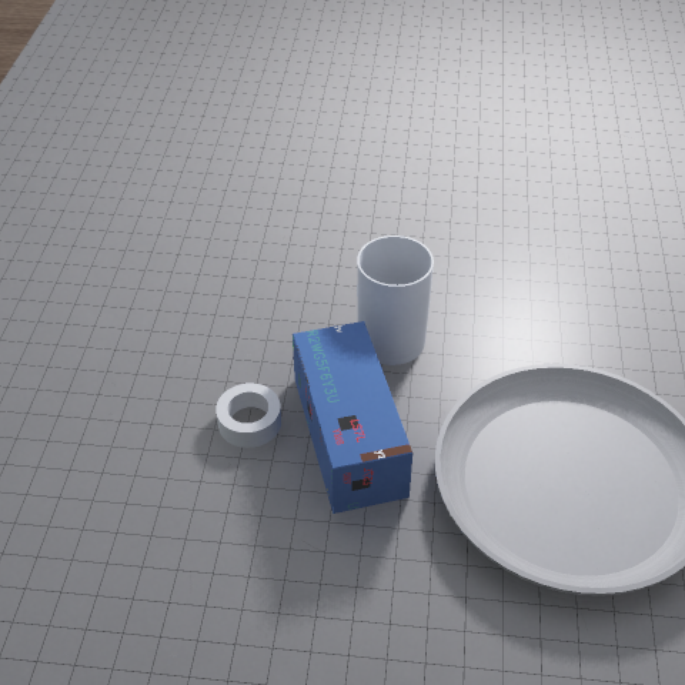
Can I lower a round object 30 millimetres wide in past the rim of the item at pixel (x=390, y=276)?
yes

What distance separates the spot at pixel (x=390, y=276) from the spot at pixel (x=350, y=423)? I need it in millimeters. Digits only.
169

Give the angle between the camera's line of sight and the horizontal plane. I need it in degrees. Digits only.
46

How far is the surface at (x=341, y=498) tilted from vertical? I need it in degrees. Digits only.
0

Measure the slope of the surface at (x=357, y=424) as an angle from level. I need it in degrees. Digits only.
0

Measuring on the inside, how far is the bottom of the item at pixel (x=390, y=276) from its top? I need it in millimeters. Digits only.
89

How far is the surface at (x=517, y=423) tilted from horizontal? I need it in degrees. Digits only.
0

